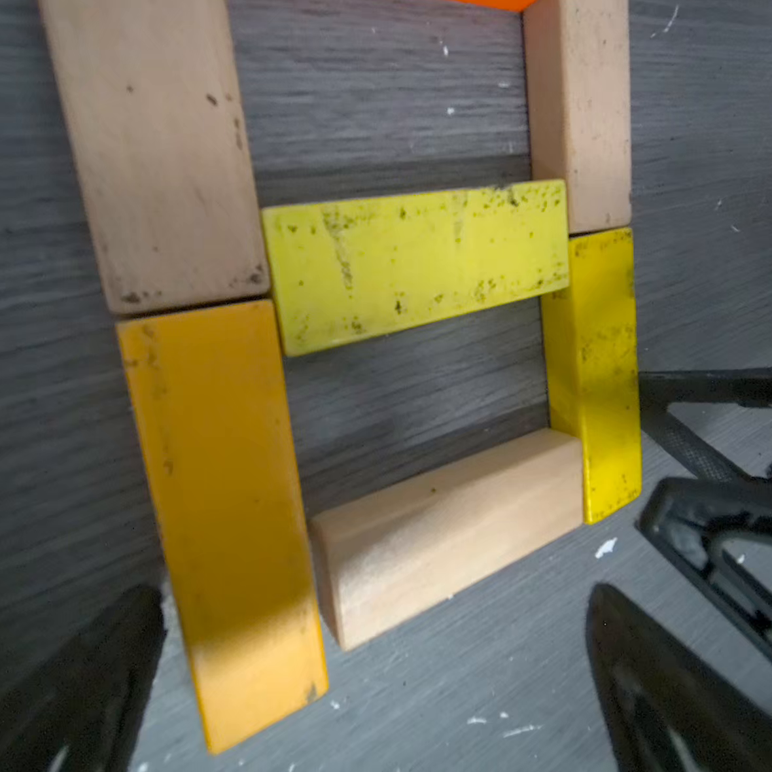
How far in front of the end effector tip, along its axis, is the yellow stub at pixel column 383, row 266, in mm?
40mm

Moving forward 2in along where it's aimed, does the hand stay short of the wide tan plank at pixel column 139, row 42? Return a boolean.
false

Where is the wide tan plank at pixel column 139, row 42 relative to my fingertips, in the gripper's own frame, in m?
0.039m left / 0.100m up / 0.028m forward

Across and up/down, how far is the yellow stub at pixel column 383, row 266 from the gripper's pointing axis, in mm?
5mm right / 61mm up

